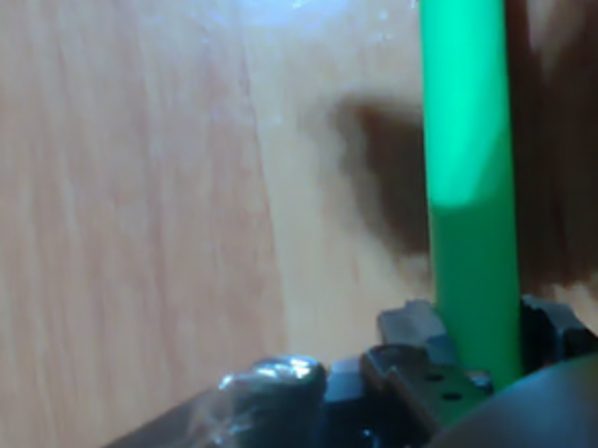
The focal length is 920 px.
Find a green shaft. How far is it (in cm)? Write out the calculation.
Pixel: (461, 7)
Edge pixels: (429, 189), (513, 184)
Size in pixels = √((513 - 429)² + (189 - 184)²) = 84 px
Actual size ≈ 1.6 cm
Depth = focal length · actual size / size in pixels = 920 · 1.6 / 84 = 17.5 cm
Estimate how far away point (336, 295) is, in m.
0.28
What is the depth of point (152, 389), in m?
0.29
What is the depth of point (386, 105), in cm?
26.2
